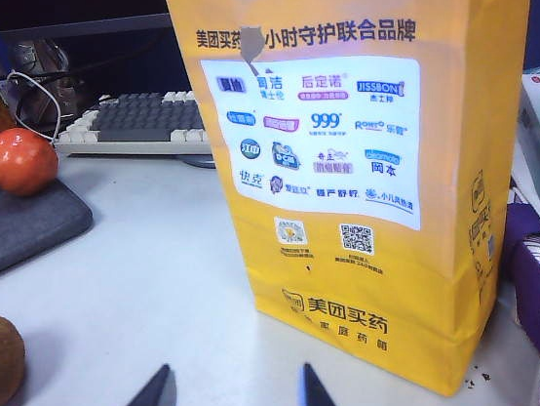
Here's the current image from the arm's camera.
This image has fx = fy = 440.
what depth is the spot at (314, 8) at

18.4 centimeters

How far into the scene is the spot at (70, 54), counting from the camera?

71.5 centimeters

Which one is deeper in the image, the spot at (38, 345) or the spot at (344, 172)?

the spot at (38, 345)

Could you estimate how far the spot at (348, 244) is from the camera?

24.9 centimeters

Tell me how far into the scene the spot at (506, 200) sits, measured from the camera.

26.1 centimeters

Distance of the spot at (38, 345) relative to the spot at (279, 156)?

25.6 centimeters

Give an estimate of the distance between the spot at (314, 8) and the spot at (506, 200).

16.4 centimeters

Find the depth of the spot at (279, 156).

24.4 centimeters

